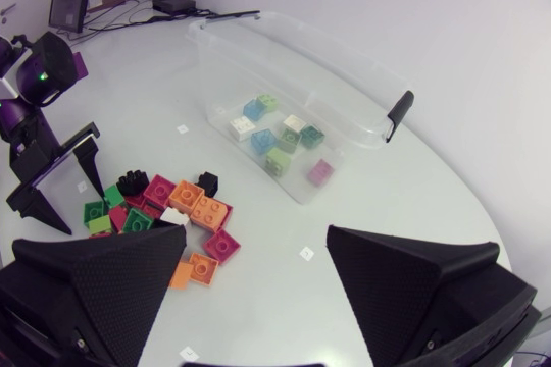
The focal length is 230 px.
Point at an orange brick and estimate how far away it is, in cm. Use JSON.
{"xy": [185, 197], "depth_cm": 26.8}
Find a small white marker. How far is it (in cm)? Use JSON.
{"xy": [188, 353], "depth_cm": 19.0}
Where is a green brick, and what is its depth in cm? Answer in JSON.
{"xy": [279, 161], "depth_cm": 30.5}
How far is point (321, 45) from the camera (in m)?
0.33
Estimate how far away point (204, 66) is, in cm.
30.0
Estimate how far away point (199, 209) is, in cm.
25.3
